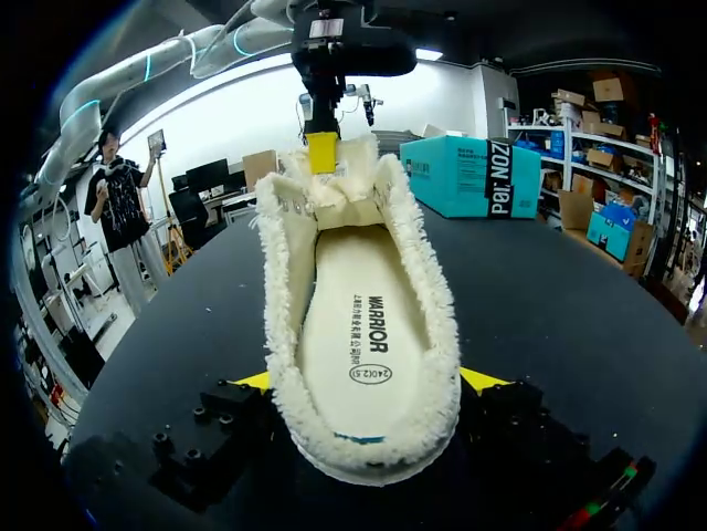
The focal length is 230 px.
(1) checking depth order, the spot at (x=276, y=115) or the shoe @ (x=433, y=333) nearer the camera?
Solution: The shoe @ (x=433, y=333)
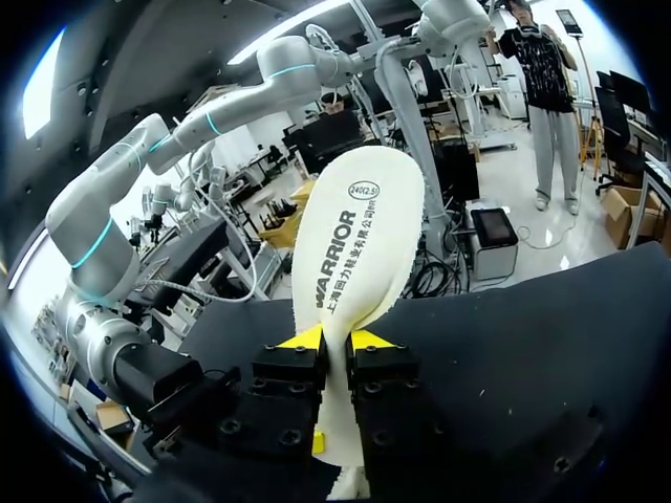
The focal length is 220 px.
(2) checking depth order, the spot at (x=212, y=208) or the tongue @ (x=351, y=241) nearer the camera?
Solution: The tongue @ (x=351, y=241)
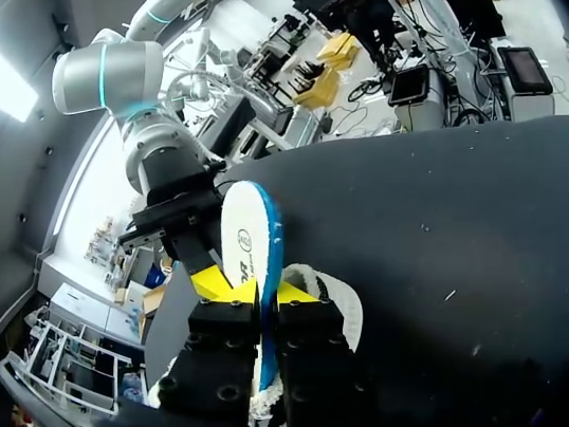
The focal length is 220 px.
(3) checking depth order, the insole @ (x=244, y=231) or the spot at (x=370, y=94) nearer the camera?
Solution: The insole @ (x=244, y=231)
